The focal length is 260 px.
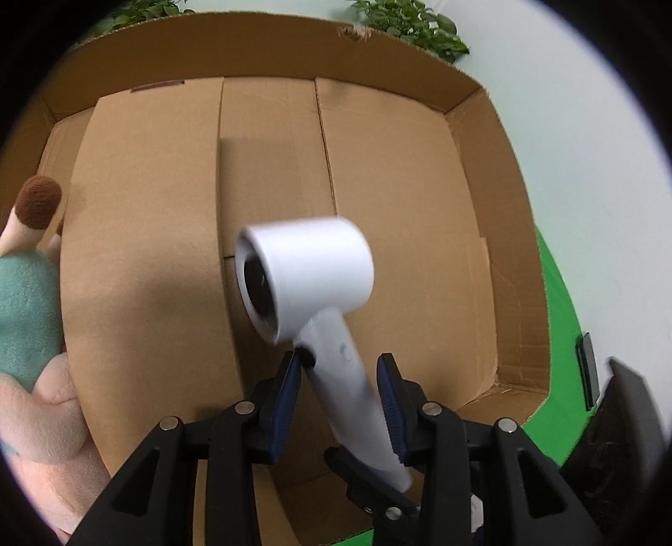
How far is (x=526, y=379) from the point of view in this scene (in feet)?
0.638

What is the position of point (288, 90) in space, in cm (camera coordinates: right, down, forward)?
(-4.0, -16.3, 16.5)

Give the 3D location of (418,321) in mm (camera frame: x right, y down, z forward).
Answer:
(64, 26, 190)

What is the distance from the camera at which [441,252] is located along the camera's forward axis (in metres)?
0.206

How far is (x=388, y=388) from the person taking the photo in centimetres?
9.7

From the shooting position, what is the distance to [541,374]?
179 mm

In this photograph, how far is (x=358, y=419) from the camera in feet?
0.352

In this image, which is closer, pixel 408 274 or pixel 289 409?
pixel 289 409

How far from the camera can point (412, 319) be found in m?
0.188

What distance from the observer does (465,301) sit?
0.698 feet

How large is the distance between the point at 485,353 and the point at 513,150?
0.671 ft

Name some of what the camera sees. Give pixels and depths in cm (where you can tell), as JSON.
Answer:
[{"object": "open cardboard box", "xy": [378, 159], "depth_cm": 19.0}, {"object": "plush toy", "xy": [25, 311]}, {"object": "white hair dryer", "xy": [311, 269], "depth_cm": 10.7}]

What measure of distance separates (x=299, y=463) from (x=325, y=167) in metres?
0.213

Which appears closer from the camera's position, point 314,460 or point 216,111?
point 216,111

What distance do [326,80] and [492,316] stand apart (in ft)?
0.914

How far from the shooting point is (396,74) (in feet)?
0.579

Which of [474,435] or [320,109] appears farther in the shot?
[320,109]

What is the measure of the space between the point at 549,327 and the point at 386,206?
18.6cm
